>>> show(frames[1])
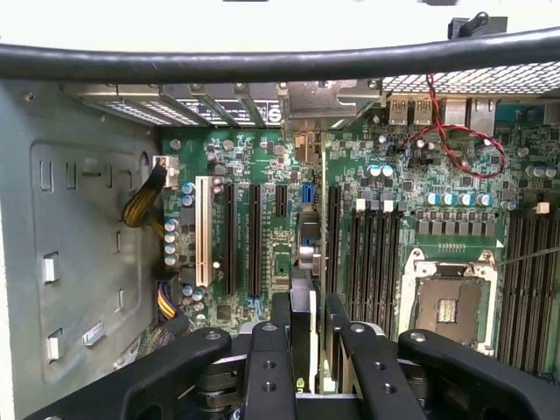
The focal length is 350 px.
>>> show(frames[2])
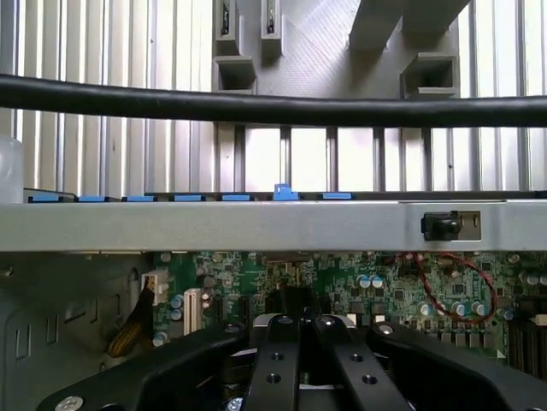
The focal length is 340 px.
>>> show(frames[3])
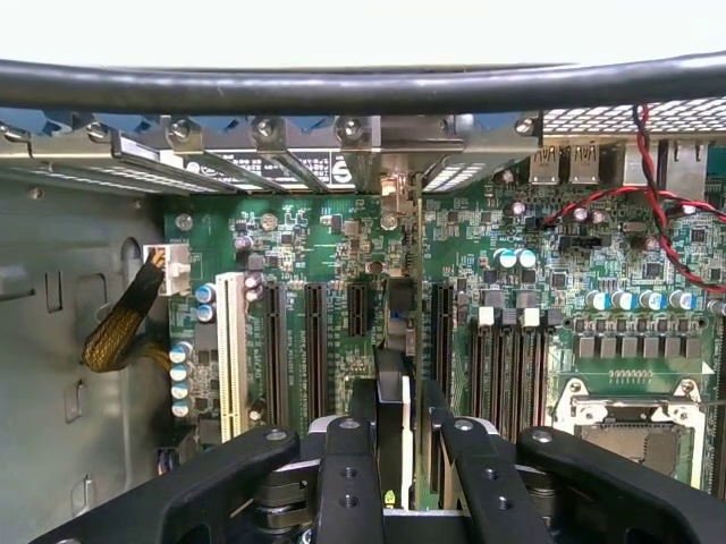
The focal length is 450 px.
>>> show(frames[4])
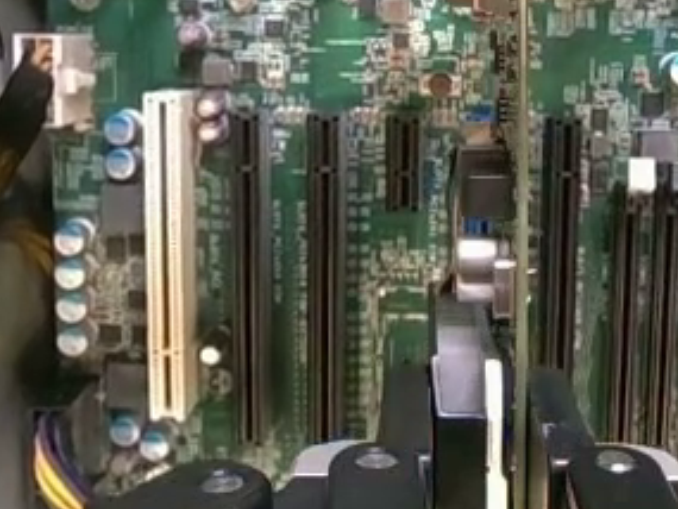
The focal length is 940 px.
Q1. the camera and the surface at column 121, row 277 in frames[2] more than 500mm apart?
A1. No

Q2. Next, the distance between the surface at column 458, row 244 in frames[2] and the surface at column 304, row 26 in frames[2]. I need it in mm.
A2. It's about 240mm.

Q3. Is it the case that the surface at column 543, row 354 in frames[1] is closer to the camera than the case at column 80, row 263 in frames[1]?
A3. No

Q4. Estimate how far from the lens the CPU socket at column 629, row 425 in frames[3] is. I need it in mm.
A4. It's roughly 220mm from the lens.

